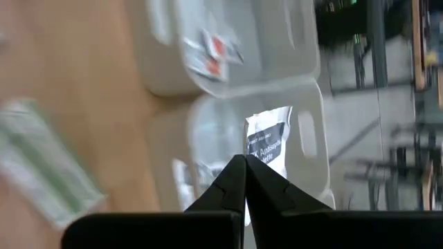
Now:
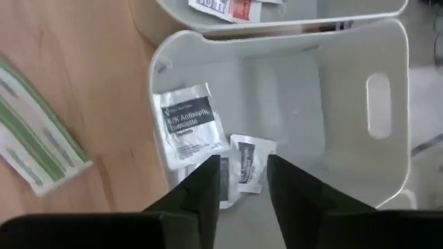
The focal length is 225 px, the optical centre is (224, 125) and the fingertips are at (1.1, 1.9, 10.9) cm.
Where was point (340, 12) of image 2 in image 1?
[278, 70]
